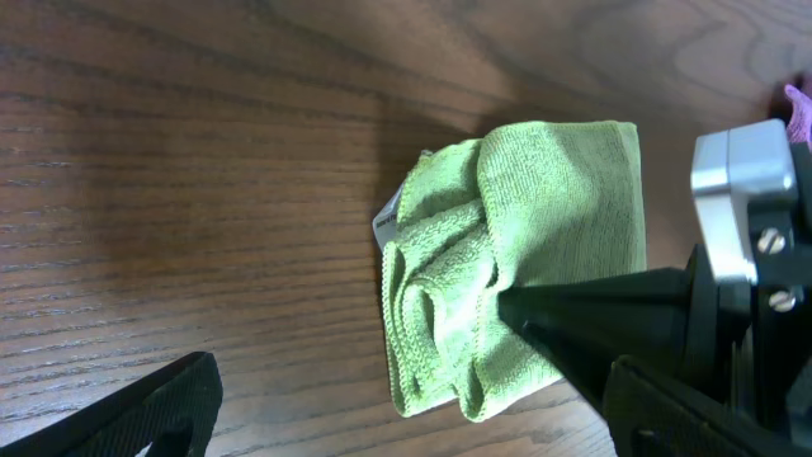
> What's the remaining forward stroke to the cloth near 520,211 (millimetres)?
Roughly 103 millimetres.
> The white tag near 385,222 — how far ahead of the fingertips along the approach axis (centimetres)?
Roughly 10.1 centimetres.
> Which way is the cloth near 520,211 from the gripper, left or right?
Right.
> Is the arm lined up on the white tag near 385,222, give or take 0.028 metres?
Yes.
